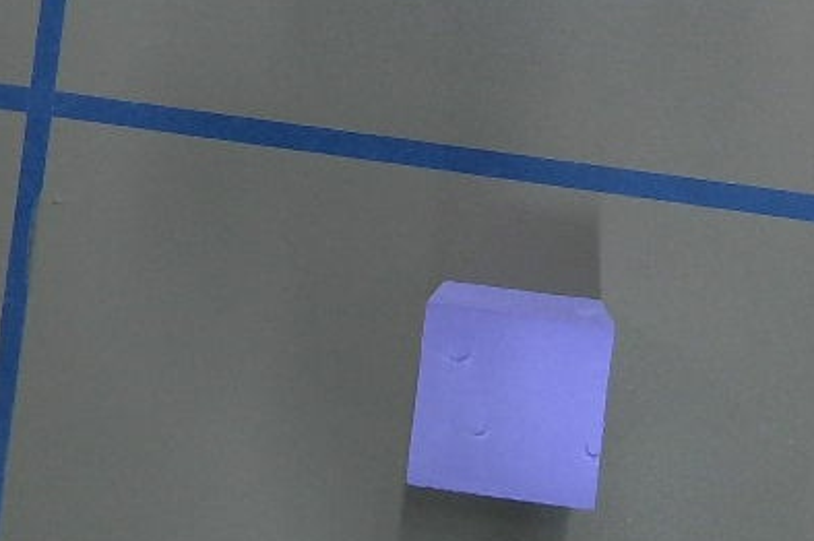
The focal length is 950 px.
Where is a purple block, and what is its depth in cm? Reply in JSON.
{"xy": [515, 360], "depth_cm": 30.5}
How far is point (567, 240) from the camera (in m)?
0.36
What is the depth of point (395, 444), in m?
0.37
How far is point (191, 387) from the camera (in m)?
0.37
